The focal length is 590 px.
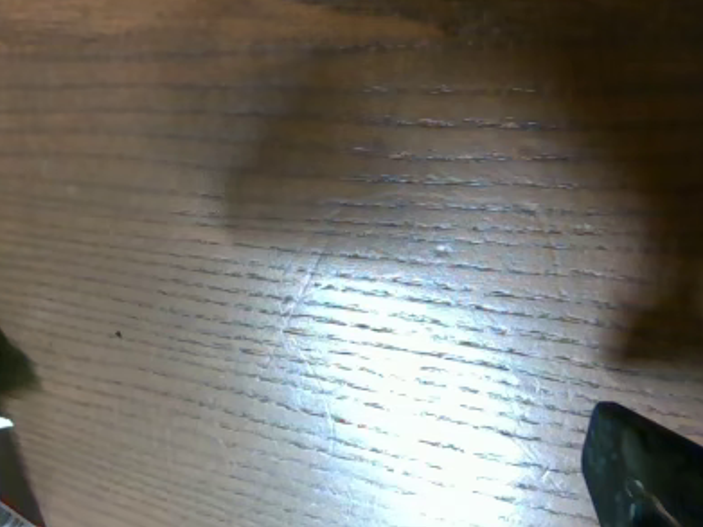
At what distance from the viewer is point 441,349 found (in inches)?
4.80

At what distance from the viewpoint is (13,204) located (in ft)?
0.469

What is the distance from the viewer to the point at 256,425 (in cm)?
14.4

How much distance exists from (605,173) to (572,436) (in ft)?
0.170

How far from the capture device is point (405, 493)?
0.450ft

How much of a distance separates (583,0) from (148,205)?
0.310 feet

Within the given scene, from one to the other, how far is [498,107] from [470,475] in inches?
3.04

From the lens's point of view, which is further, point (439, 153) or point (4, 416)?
point (4, 416)

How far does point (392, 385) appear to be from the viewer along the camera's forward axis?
0.420 feet

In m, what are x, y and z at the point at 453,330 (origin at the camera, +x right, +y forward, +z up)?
(0.020, 0.120, -0.013)

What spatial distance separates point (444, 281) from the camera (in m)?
0.116

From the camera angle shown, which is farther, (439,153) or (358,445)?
(358,445)

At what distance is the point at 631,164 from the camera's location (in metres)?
0.100

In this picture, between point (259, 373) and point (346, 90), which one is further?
point (259, 373)

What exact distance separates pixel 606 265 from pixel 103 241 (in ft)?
0.361

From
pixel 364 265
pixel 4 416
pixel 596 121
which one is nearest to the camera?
pixel 596 121

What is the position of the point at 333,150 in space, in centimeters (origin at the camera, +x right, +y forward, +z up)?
(-0.4, 11.3, 2.2)

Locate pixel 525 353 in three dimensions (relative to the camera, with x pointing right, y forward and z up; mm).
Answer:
(33, 117, -17)

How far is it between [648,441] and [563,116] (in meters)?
0.051

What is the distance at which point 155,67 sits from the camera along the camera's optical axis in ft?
0.388

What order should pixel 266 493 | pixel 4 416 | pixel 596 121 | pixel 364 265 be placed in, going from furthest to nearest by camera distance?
pixel 4 416 > pixel 266 493 > pixel 364 265 > pixel 596 121

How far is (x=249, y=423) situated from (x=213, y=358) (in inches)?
0.74

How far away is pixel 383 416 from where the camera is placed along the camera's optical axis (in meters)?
0.131
